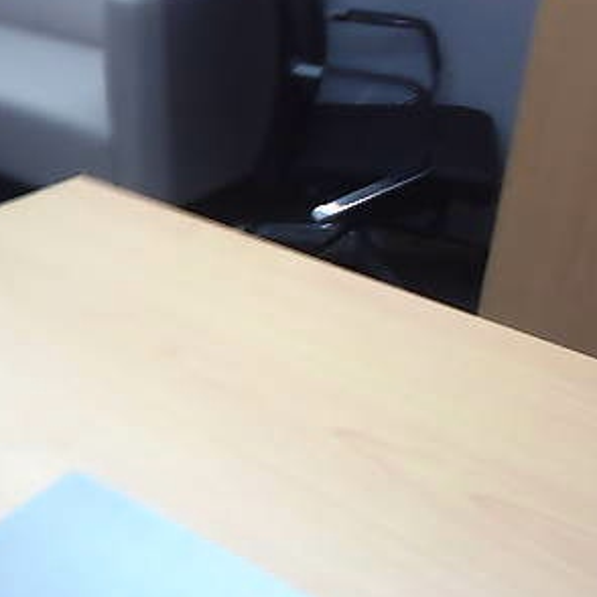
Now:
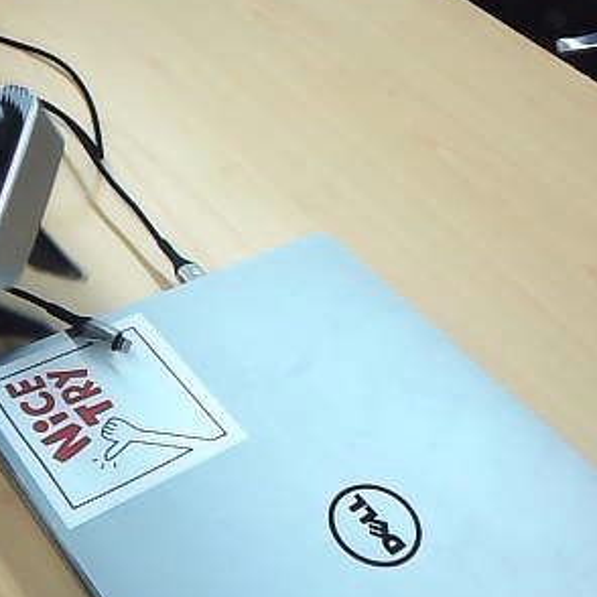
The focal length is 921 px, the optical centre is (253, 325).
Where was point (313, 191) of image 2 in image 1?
[67, 429]
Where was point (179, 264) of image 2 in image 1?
out of view
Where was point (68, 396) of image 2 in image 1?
out of view
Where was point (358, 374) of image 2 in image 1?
out of view
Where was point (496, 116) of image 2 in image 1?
[230, 312]
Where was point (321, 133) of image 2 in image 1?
[69, 370]
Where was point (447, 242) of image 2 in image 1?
[201, 442]
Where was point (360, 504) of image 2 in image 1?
out of view
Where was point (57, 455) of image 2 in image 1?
out of view
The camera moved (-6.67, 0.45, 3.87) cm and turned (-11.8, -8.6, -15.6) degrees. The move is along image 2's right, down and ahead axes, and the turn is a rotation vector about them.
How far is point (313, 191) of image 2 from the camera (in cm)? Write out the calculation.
In image 1: (67, 429)
Lens distortion: small
Without the rotation = (67, 429) rotated by (11.8, 8.6, 15.6) degrees = (211, 206)
Shift in x = 211 − 313 = -102 px
Pixels from centre = 211 − 253 = -42 px
Depth = (focal length × move right − pixels from centre × move ahead) ÷ shift = (921 × (-6.67) − (-42) × 3.87) ÷ (-102) = (-6143.07 − (-162.54)) ÷ (-102) = -5980.53 ÷ (-102) = 58.6 cm
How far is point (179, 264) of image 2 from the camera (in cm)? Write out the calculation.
In image 1: out of view, so can't triangulate
Depth ≈ 49.9 cm
